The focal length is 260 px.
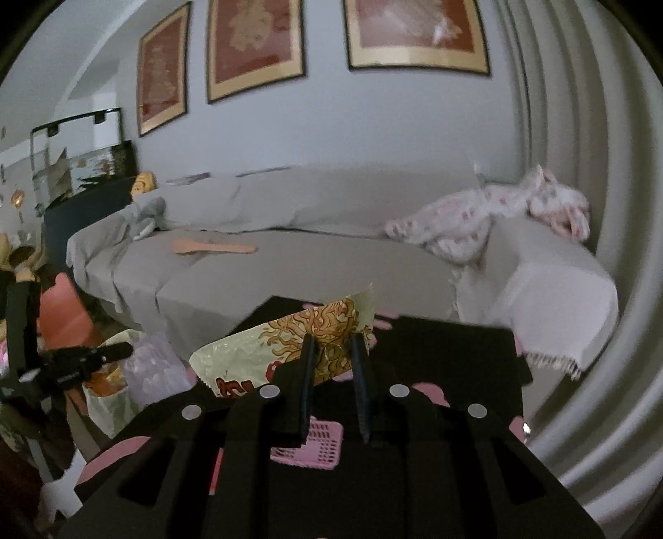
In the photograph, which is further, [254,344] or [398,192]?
[398,192]

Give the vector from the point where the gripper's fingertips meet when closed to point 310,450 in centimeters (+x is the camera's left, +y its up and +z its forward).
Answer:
(2.7, -16.7, 12.6)

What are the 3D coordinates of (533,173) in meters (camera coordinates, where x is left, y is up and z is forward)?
(-0.677, 0.356, 0.615)

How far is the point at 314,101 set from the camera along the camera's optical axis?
1087mm

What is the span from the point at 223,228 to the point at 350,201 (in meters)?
0.72

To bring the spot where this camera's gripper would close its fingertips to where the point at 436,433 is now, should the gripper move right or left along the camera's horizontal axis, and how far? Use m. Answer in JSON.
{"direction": "right", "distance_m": 0.027}

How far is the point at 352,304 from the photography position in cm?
13.4

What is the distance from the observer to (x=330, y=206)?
1.06 m

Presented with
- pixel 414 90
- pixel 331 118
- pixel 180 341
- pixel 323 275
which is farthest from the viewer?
pixel 331 118

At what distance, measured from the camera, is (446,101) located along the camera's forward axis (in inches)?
35.22

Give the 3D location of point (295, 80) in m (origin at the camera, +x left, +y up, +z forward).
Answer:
(0.195, 1.045, 1.051)

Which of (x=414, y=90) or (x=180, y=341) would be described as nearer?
(x=180, y=341)

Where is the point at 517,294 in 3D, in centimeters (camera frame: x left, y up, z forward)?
(-33.9, -2.9, 38.3)

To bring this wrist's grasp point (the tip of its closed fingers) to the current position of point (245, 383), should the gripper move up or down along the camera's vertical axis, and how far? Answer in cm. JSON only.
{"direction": "down", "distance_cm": 2.1}

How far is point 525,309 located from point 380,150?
1006 mm

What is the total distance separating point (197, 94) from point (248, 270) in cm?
142.3

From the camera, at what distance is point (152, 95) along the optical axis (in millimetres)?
1264

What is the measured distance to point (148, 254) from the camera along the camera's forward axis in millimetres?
1056

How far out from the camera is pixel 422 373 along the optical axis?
350 mm

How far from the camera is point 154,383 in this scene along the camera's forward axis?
0.691ft

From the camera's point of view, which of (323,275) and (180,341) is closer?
(323,275)

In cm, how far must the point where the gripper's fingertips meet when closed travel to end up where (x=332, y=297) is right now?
51.9

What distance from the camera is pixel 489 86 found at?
2.535 feet

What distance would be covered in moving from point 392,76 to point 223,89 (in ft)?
3.26

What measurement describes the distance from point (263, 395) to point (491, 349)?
41.6 centimetres

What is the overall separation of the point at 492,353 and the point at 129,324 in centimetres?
159.1

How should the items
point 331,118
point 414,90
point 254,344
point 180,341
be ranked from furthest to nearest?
point 331,118 → point 414,90 → point 180,341 → point 254,344
